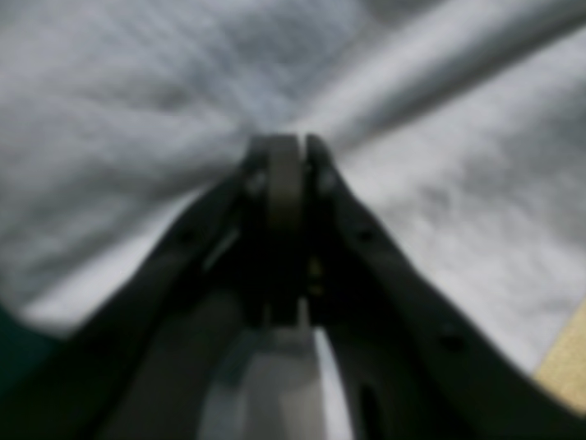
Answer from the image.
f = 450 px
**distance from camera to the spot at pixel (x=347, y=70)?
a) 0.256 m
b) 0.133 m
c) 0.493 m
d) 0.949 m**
b) 0.133 m

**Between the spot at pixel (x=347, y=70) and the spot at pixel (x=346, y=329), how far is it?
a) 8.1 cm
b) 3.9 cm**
a) 8.1 cm

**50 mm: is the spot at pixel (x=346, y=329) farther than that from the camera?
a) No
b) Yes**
b) Yes

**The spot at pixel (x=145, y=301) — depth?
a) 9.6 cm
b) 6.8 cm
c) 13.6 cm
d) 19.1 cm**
b) 6.8 cm

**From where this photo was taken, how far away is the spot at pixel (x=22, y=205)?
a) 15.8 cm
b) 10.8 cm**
b) 10.8 cm

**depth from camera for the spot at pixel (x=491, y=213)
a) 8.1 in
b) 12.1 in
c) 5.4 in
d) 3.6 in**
c) 5.4 in

